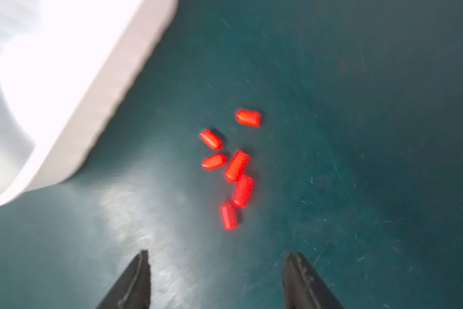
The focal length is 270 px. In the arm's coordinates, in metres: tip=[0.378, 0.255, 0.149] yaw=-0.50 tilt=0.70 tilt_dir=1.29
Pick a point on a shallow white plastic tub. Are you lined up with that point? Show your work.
Shallow white plastic tub: at (25, 54)
Where the gripper would land if lowered straight down: (240, 220)
Offset right in the image: about -0.228 m
Offset up in the image: about 0.152 m
Image right, in the arm's axes = (cos(yaw), sin(yaw)) = (cos(-0.50), sin(-0.50)) = (0.878, -0.479)
Image up, in the arm's axes = (-sin(yaw), cos(yaw)) = (0.479, 0.878)
Move = offset right * image right + offset up * image up = -0.228 * (0.878, -0.479) + 0.152 * (0.479, 0.878) = (-0.127, 0.243) m
Goal = tip + move = (0.378, 0.255) + (-0.127, 0.243) = (0.251, 0.498) m
Distance to move = sqrt((-0.127)^2 + 0.243^2) = 0.274 m
Lined up (within 0.02 m)? 0.274 >= 0.02, so no
